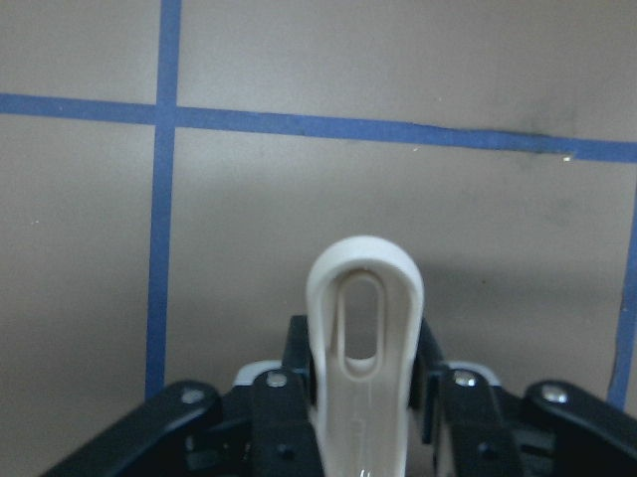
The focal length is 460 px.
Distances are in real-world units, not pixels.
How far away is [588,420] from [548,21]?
0.198 metres

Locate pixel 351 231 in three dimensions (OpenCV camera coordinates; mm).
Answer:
(15, -3, 231)

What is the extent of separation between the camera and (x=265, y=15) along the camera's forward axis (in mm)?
226

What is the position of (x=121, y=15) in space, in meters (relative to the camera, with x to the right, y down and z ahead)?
(-0.099, -0.110, 0.227)

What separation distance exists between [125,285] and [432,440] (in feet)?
0.577

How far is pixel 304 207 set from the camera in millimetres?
230

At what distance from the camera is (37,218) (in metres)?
0.234

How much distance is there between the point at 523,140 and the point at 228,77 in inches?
5.84

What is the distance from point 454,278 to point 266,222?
98mm

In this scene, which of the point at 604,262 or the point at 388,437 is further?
the point at 604,262

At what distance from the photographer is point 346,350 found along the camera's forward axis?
0.237 metres

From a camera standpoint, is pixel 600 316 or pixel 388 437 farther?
pixel 600 316

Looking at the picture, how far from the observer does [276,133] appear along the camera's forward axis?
0.228 m

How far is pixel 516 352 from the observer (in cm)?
23.2

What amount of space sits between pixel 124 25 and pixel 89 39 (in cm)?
1.9

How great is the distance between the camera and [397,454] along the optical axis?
152 millimetres

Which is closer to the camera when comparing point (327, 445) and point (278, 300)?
point (327, 445)

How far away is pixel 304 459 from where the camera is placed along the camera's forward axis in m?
0.082

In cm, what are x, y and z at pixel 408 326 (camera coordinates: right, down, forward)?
(2.5, 2.6, 13.3)

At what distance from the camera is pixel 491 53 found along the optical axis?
0.224m

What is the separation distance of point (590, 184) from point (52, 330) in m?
0.282
